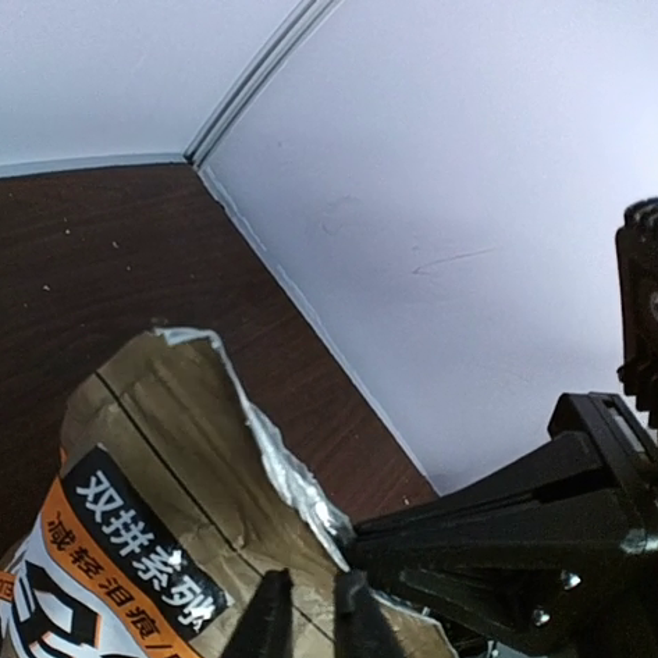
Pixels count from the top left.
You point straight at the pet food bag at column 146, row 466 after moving 4 cm left and 1 cm up.
